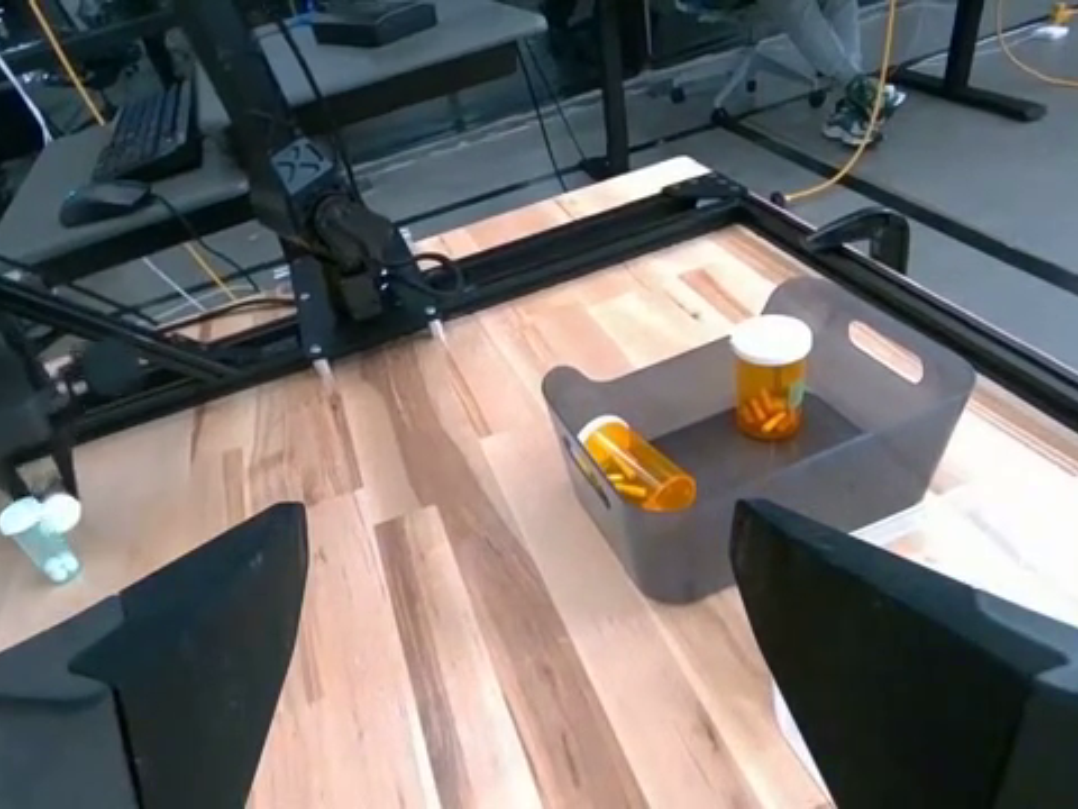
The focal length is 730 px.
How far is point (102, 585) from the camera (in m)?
0.501
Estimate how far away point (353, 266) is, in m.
0.630
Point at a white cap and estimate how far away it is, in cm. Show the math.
Pixel: (771, 340)
Edges: (731, 340), (811, 340)
Apparent size = 811 - 731 = 80 px
Real size ~ 4.6 cm
Distance = focal length * real size / apparent size = 730 * 4.6 / 80 = 42.0 cm
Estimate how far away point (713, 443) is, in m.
0.476
